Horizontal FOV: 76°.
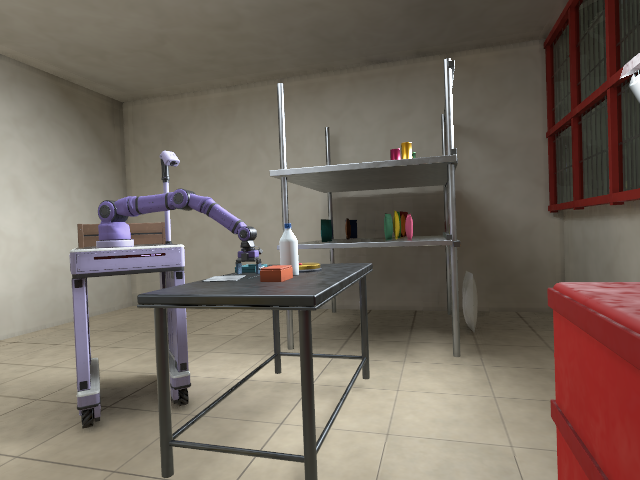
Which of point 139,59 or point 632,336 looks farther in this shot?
point 139,59

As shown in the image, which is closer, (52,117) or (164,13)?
(164,13)

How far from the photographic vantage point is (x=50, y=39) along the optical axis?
4.033m

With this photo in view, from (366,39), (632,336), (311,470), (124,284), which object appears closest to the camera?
(632,336)

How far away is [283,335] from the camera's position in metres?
3.949

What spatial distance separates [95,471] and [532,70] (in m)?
5.154

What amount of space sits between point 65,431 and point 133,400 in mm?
417

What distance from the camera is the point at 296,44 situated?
4.347 metres

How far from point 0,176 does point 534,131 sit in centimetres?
573.9

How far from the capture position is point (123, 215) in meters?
2.283

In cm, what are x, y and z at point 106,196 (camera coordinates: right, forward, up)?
(-294.8, 561.9, 60.1)

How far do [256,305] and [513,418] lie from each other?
1536mm

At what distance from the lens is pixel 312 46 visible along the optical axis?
4.408 meters

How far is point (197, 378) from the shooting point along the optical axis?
9.343 feet

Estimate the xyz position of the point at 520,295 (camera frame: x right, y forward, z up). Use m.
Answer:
(2.258, 4.583, -0.625)

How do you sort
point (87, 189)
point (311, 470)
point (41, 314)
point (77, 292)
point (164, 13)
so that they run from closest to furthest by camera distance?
point (311, 470) → point (77, 292) → point (164, 13) → point (41, 314) → point (87, 189)

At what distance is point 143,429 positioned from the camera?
211.9cm

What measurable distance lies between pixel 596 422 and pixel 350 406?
1968 mm

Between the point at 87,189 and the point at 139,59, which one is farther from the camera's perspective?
the point at 87,189

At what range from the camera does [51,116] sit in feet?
15.900

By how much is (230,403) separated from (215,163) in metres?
3.869

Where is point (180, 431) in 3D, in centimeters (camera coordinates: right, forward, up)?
(-58.0, 169.2, -79.6)

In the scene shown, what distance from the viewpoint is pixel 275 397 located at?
8.088 ft
